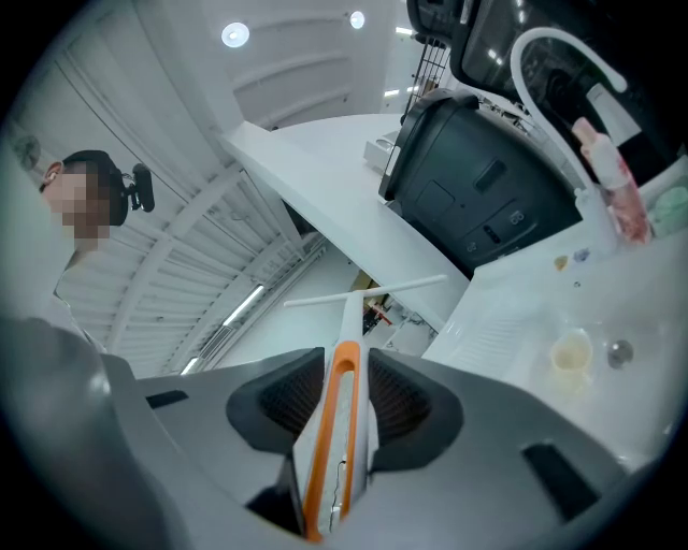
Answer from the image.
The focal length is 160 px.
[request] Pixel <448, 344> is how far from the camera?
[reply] around 0.39 m
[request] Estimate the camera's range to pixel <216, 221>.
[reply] around 1.63 m
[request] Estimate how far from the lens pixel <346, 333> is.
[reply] around 0.13 m
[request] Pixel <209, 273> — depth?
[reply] around 2.02 m
